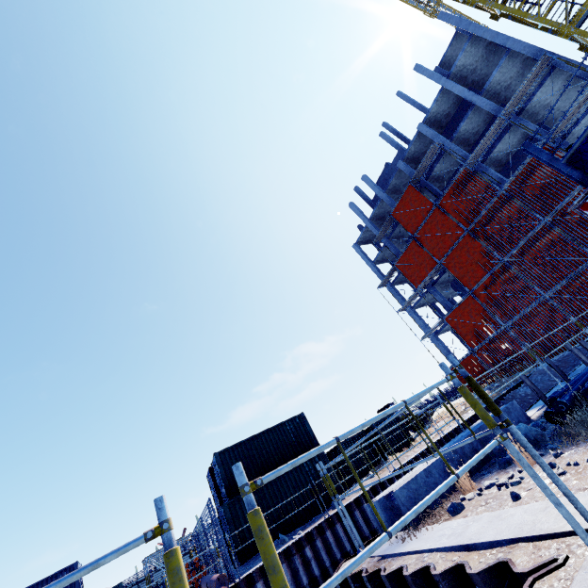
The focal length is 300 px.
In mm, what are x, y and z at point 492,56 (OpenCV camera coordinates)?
(18903, -22627, 28789)

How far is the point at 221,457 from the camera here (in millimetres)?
17045

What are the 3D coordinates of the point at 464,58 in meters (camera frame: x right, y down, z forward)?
(15.49, -21.36, 27.51)

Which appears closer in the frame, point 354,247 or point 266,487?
point 266,487

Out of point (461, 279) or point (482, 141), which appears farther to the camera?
point (461, 279)

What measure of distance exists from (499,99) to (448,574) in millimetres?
36779

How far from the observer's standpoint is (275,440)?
60.5 ft

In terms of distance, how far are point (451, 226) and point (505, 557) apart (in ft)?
98.7

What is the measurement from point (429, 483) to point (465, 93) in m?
33.3

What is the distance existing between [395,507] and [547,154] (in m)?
5.15

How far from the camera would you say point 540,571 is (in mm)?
2018

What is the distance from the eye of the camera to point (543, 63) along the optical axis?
849 inches

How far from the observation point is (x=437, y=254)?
29.9m

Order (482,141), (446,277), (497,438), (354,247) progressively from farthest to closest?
(354,247), (446,277), (482,141), (497,438)

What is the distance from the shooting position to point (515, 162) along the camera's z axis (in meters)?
28.3

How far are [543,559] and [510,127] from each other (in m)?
32.0

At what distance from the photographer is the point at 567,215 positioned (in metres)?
23.0

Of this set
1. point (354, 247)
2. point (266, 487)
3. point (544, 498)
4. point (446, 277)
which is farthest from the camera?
point (354, 247)

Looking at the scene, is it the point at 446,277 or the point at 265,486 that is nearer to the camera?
the point at 265,486

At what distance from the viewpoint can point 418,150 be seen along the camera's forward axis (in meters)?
33.8

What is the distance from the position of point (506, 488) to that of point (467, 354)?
29.2 metres

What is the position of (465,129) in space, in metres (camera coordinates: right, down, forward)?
(16.24, -15.57, 28.64)

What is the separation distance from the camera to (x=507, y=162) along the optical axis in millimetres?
28822
